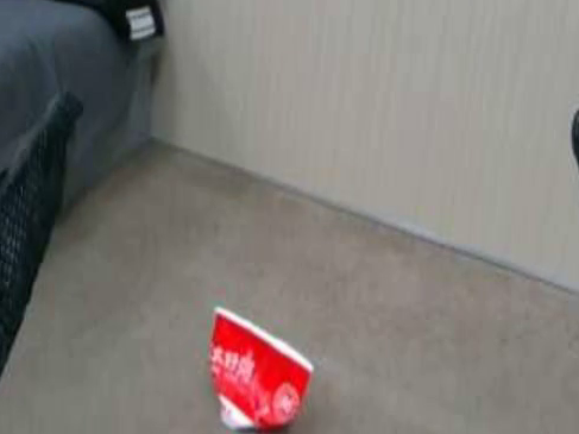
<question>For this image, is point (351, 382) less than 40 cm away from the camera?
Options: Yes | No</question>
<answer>No</answer>
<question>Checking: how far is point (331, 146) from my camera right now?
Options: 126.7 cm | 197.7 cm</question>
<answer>126.7 cm</answer>
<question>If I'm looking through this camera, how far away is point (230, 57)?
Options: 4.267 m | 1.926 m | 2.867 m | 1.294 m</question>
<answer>1.294 m</answer>
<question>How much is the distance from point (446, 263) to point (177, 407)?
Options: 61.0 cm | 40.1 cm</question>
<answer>61.0 cm</answer>
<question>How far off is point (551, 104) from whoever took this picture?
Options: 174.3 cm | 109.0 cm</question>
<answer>109.0 cm</answer>
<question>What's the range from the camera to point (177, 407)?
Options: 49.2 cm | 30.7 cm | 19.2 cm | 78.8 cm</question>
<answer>78.8 cm</answer>
